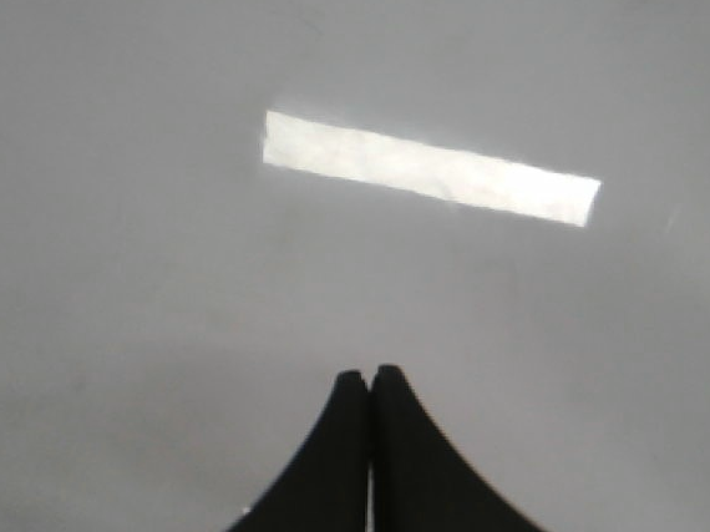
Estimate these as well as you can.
[request] Is the spot at pixel 80,150 more distant from the camera than 100mm? Reply YES or NO.
[reply] YES
[request] How long would a straight line from the spot at pixel 80,150 to the spot at pixel 201,227 be? Give it in millimetres. A rough figure will do.
[reply] 51mm
[request] From where this photo was taken, how far away is the spot at pixel 416,236? Give it in millimetres. A rough figure will do.
[reply] 215mm
[request] What's the distance from my viewpoint to the spot at pixel 492,322? Give it in millimetres. A rough figure will do.
[reply] 212mm
[request] Along the viewing direction, how far away is the spot at pixel 273,158? Give it in millimetres. A rough figure will do.
[reply] 216mm
